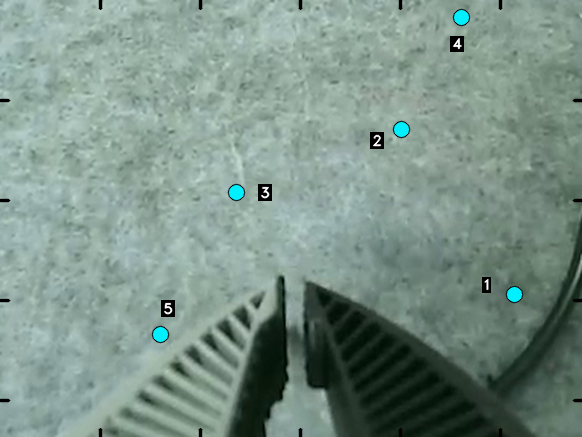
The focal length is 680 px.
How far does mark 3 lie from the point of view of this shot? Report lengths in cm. 18.1 cm
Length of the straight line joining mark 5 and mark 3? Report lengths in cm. 4.0 cm
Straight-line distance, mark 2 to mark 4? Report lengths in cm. 3.9 cm
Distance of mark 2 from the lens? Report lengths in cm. 18.1 cm
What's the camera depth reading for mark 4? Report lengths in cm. 18.8 cm
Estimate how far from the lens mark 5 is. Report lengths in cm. 17.4 cm
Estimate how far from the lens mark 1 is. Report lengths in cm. 16.5 cm
